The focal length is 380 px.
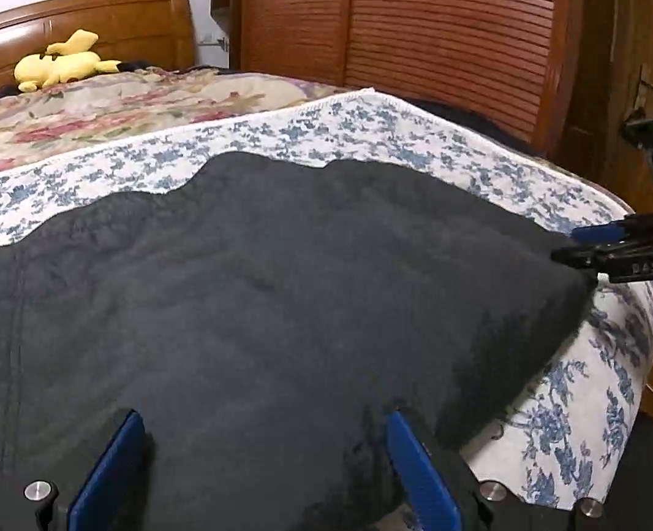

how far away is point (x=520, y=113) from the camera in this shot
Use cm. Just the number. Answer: 73.6
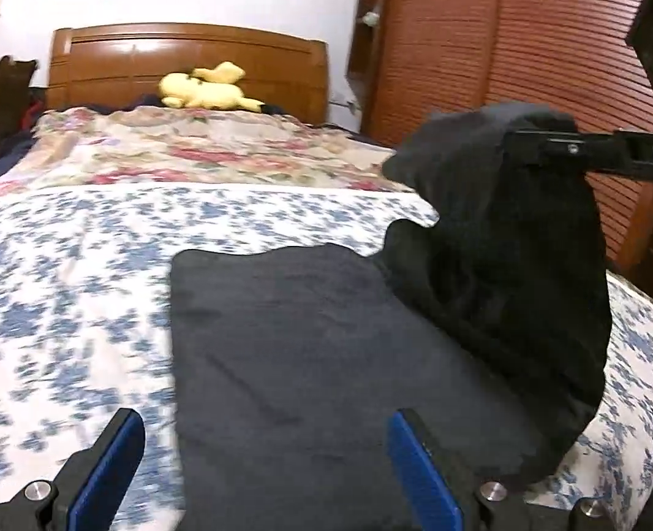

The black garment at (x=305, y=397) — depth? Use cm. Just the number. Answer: 23.6
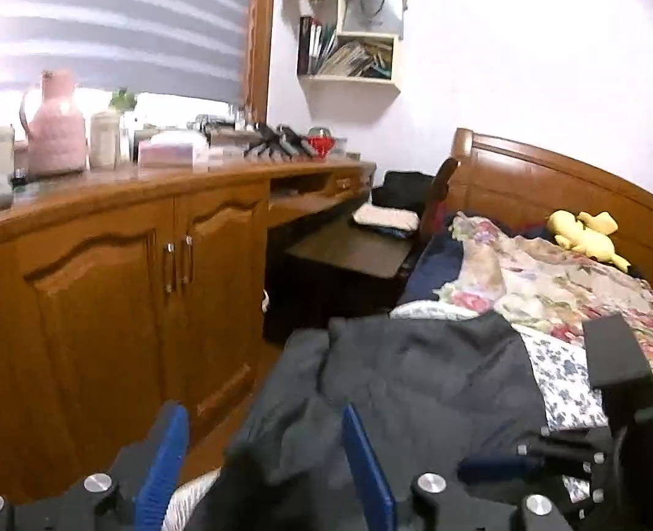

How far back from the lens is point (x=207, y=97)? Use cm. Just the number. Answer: 133.6
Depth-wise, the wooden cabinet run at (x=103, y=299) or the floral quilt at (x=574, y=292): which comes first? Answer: wooden cabinet run
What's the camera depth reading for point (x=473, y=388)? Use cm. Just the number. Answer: 31.0
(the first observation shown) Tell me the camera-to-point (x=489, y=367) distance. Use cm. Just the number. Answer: 16.4
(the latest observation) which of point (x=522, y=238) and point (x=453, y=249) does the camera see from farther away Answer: point (x=522, y=238)
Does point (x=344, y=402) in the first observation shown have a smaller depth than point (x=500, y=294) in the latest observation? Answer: Yes.
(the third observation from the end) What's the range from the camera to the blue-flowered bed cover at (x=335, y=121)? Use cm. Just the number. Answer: 70.3
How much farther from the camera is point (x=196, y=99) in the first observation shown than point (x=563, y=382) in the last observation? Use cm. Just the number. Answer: 37.8
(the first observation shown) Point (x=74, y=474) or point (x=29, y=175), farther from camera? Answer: point (x=29, y=175)
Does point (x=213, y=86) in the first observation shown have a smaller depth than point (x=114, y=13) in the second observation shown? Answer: Yes.
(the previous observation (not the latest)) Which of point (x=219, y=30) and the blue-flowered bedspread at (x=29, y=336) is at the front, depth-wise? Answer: blue-flowered bedspread at (x=29, y=336)
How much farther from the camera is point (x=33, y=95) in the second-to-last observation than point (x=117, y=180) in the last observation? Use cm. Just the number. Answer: 59.3
